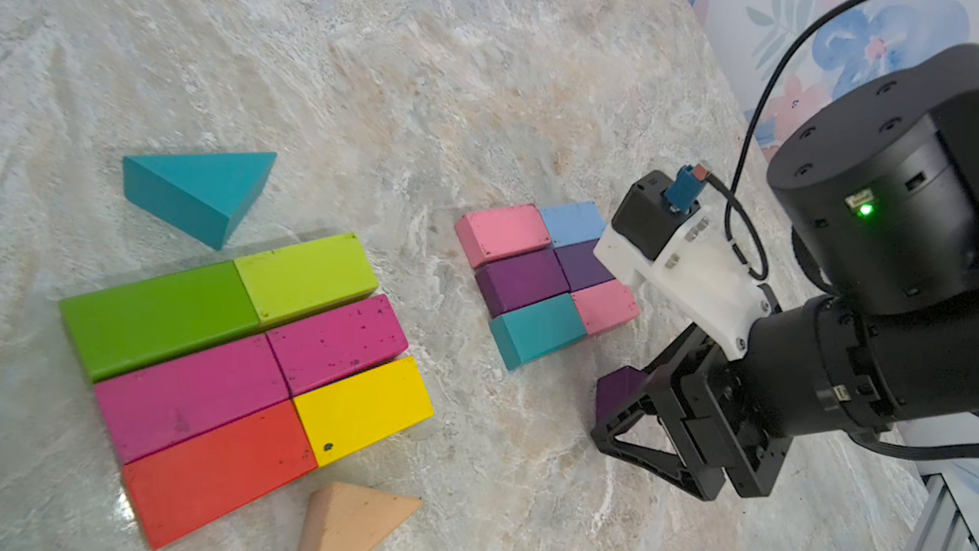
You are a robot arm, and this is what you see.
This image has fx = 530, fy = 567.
- How much jaw opening does the red block at <201, 478> require (inches)? Roughly is fine. Tell me briefly.
- 1 inch
- Please report the distance between the lens and the light blue block at <196, 191>. Answer in inches. Roughly is fine. Tell me briefly.
- It's 8 inches away.
